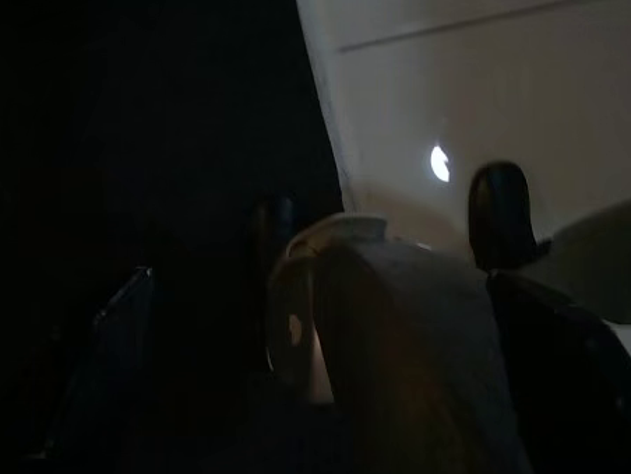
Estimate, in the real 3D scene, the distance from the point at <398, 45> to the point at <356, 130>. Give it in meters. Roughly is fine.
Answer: 0.10
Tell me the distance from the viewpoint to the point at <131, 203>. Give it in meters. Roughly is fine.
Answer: 0.57
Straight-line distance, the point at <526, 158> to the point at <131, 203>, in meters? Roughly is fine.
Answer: 0.45
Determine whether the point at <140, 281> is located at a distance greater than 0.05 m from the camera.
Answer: Yes
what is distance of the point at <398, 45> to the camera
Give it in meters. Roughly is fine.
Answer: 0.62
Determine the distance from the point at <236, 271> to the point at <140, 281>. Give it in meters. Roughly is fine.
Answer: 0.50
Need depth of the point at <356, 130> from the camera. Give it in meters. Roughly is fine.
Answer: 0.62
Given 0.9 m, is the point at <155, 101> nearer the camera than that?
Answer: Yes
